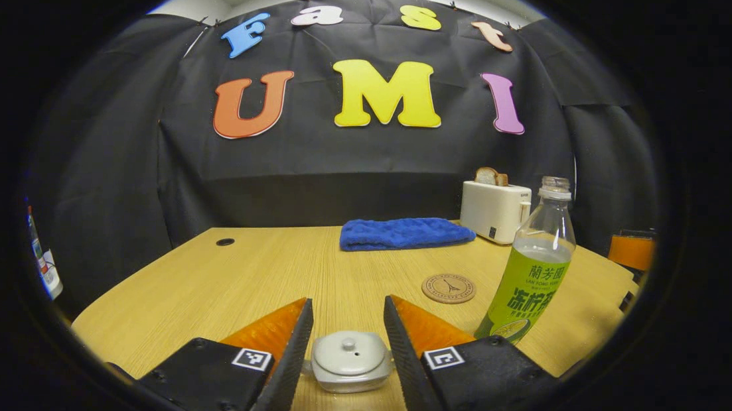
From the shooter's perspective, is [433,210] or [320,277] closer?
[320,277]

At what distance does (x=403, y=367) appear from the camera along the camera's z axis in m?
0.074

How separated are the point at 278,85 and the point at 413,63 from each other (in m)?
0.462

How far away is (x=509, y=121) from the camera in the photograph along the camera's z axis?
1.915 feet

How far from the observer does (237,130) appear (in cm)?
55.1

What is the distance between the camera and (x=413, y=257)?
0.415m

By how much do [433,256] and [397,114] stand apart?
0.467 metres

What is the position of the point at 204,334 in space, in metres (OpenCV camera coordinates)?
(-0.186, 0.172, 0.147)

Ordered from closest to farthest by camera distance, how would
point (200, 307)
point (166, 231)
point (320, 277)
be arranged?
point (200, 307)
point (320, 277)
point (166, 231)

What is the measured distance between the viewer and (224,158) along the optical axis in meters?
0.553

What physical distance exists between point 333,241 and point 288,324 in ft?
1.338

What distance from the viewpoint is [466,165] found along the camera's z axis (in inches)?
24.24

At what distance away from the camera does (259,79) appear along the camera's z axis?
541 mm

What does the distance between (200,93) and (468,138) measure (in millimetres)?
968

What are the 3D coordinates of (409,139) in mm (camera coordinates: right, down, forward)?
(133, -223, 596)

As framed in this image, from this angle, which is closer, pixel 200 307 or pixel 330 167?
pixel 200 307

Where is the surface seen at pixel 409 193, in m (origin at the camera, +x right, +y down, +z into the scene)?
(0.128, -0.039, 0.619)

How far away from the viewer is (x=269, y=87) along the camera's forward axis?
0.550m

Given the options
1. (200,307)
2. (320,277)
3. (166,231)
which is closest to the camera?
(200,307)

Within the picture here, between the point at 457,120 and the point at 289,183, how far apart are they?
574mm

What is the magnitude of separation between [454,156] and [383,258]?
0.432 meters

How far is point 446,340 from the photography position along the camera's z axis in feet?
0.268

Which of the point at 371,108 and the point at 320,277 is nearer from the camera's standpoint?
the point at 320,277
